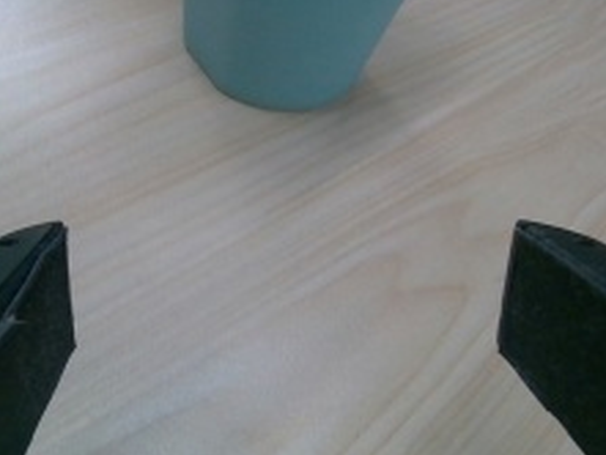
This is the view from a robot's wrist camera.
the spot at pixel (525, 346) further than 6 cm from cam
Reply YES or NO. YES.
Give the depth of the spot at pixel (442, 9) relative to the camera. I'd estimate 29.5 cm.
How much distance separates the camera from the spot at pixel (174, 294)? 16.7 cm or so.
